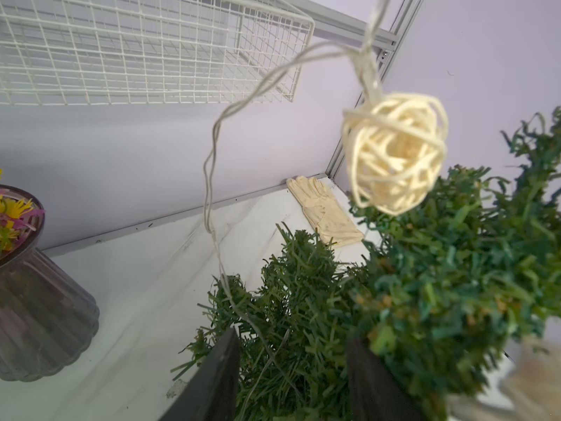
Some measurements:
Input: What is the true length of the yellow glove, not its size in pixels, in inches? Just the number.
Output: 9.4
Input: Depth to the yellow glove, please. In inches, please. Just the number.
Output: 25.3
